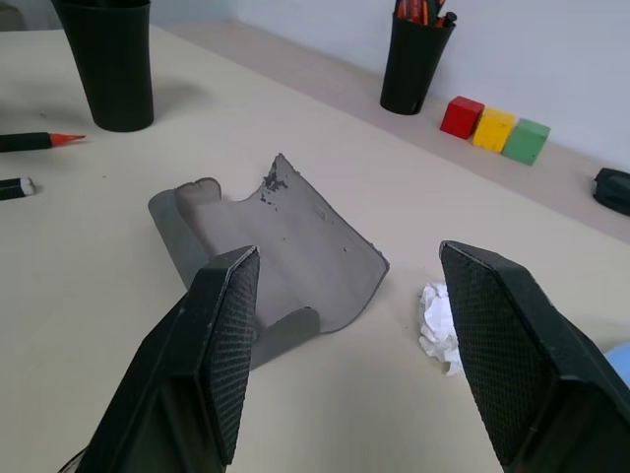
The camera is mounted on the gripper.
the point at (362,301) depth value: 25 cm
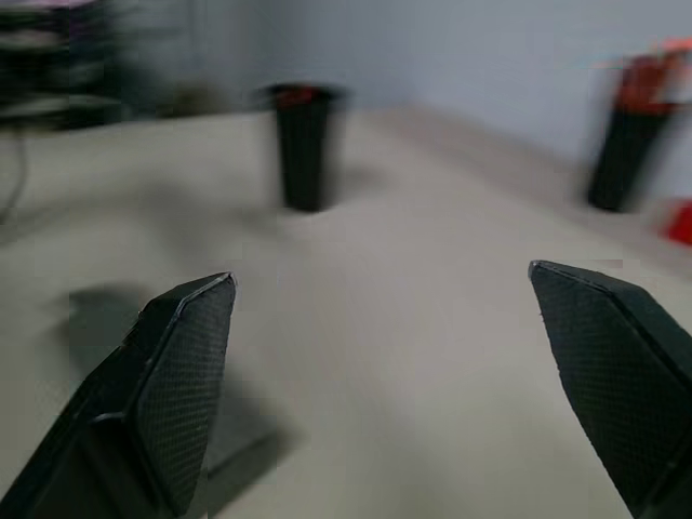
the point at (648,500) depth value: 6 cm
